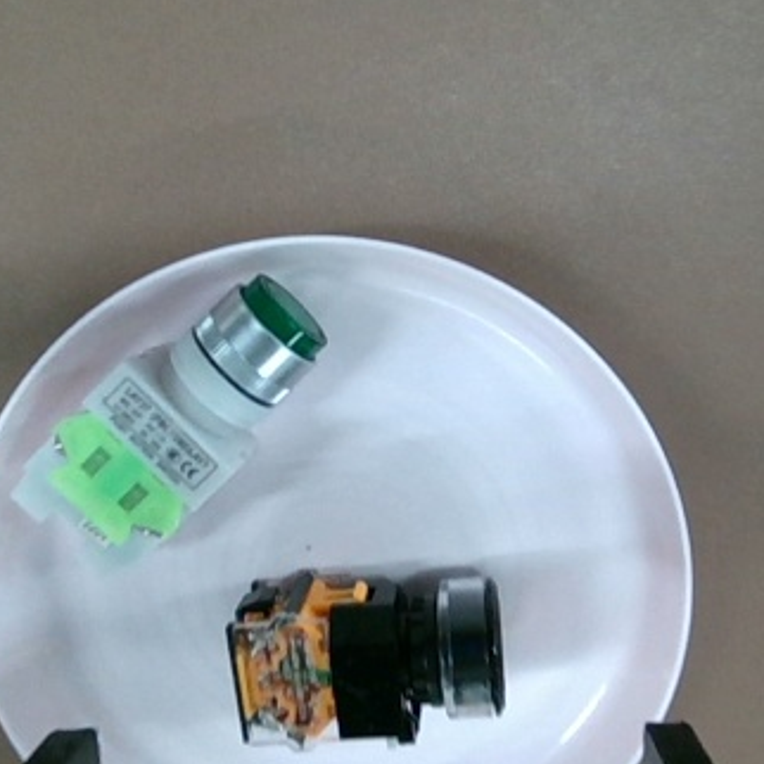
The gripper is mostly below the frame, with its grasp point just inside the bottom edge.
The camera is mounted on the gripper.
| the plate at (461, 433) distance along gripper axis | 83 mm |
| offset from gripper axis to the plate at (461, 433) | right by 19 mm / up by 44 mm |
